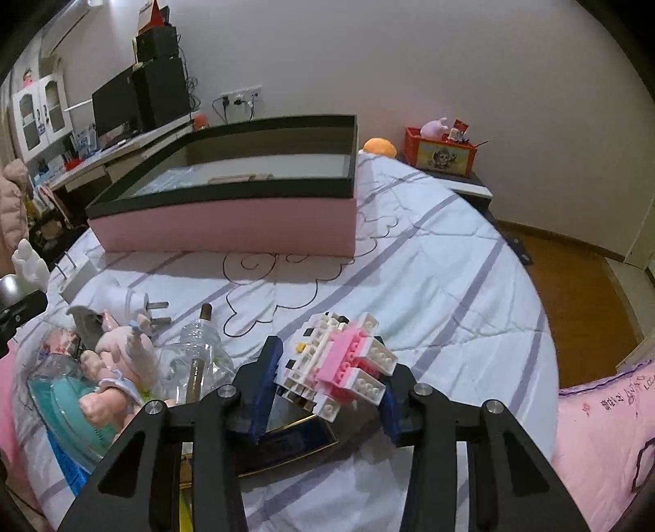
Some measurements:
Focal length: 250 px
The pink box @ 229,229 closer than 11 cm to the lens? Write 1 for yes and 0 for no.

0

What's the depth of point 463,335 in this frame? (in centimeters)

Estimated at 12.7 cm.

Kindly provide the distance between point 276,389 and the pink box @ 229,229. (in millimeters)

124 mm or so.

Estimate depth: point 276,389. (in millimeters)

Close to 90 mm.

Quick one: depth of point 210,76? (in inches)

Its depth is about 36.2 in.

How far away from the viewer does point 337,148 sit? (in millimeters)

It's 316 mm away.

